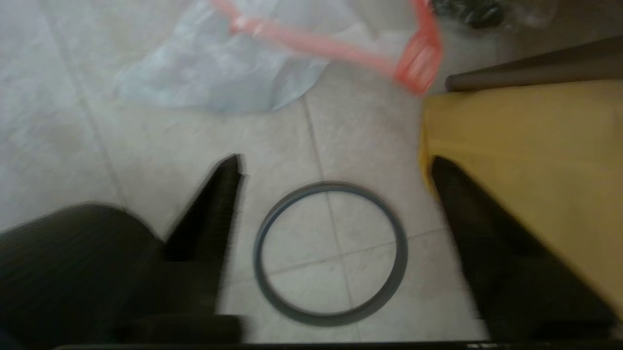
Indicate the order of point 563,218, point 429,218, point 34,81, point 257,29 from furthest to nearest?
point 429,218 > point 34,81 > point 563,218 > point 257,29

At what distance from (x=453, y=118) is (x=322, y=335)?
431 millimetres

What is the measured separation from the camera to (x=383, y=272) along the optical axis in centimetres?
54.7

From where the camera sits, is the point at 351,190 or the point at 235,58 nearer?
the point at 235,58

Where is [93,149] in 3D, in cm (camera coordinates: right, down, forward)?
(-31.6, -3.9, 45.0)

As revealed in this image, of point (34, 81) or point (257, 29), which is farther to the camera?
point (34, 81)

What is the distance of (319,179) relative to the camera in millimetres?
494

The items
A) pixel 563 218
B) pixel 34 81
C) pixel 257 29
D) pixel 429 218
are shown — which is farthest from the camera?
pixel 429 218

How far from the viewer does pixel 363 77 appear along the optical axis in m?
0.46

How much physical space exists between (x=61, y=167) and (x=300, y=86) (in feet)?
1.21

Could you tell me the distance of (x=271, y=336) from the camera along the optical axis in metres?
0.56

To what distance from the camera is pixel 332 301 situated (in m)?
0.55

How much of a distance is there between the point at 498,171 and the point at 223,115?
1.202ft

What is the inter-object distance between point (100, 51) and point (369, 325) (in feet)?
1.99

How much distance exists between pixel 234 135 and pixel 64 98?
23.2 centimetres

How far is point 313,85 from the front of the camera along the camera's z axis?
0.46 m

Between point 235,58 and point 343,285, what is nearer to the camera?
point 235,58

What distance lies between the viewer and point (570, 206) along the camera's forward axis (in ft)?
0.99

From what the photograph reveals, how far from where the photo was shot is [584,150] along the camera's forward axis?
25.2 centimetres

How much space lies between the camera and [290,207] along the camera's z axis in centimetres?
50.0

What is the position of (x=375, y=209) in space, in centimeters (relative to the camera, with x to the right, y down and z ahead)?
(10.6, 5.5, 51.8)

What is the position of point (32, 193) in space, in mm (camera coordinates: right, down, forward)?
(-413, 25, 462)

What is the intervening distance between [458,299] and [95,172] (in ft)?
2.12
